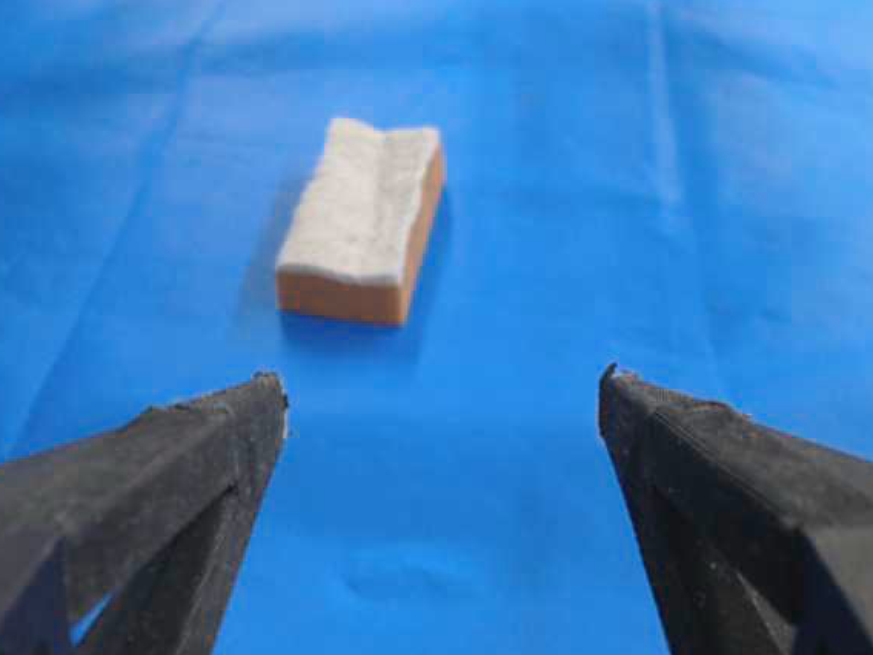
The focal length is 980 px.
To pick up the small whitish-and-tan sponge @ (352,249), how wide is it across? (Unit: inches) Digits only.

2.3

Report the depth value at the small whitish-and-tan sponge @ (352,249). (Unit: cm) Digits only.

41.8

